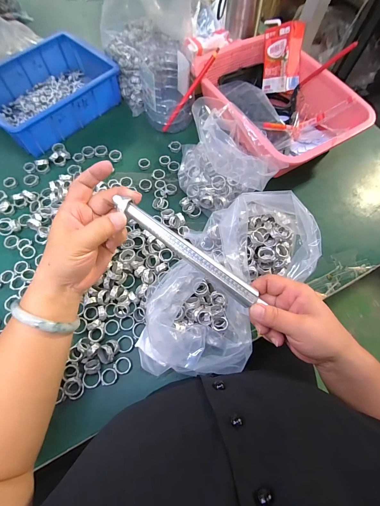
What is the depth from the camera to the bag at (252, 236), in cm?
34.9
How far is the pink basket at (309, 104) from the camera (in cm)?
47.8
